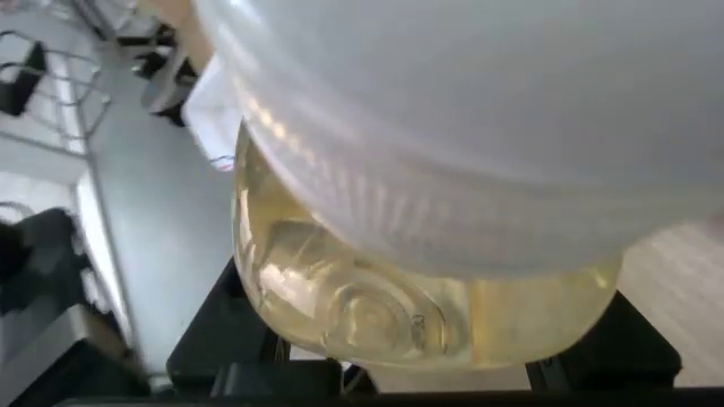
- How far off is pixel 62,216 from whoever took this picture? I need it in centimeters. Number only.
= 67.5
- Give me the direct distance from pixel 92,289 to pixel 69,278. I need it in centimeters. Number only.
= 4.0
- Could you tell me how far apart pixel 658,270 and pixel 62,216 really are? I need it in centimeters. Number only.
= 86.4
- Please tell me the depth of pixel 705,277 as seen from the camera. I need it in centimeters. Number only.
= 22.9
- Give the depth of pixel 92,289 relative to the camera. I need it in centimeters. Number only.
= 59.5
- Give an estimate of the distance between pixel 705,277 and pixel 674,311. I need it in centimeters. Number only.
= 2.8
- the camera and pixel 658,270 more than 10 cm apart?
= Yes.
